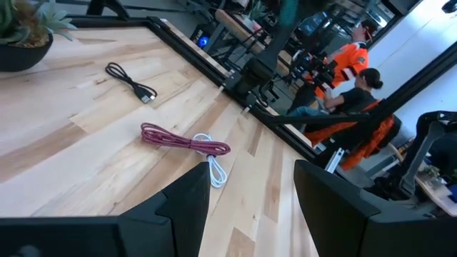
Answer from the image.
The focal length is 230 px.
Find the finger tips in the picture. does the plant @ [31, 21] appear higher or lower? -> higher
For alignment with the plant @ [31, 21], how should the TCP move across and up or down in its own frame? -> left 25.8 centimetres and up 8.6 centimetres
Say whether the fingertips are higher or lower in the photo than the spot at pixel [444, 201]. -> higher
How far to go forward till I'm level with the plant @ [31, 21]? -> 21.5 centimetres
